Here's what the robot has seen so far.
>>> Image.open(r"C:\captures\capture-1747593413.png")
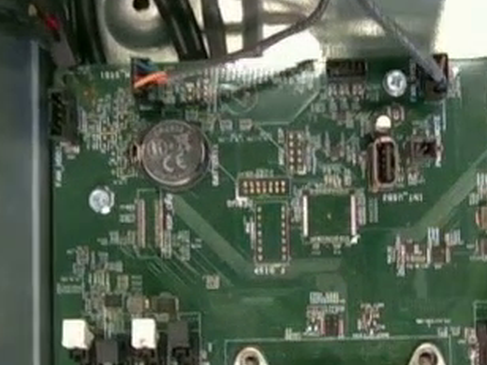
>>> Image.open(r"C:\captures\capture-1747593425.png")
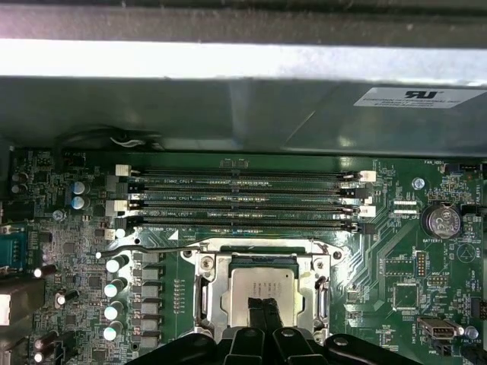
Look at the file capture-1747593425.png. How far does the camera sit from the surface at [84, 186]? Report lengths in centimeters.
around 18.4 cm
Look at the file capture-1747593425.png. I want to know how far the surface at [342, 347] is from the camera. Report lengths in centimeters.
around 10.4 cm
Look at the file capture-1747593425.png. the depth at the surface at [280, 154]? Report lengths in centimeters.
around 19.1 cm
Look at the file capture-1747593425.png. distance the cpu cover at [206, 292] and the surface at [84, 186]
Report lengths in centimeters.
around 9.9 cm
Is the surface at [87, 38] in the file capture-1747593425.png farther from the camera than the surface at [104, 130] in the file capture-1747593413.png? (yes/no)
no
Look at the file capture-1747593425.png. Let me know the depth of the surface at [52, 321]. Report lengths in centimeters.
around 18.7 cm
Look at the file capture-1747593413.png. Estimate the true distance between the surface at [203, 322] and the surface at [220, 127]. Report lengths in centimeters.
around 6.3 cm
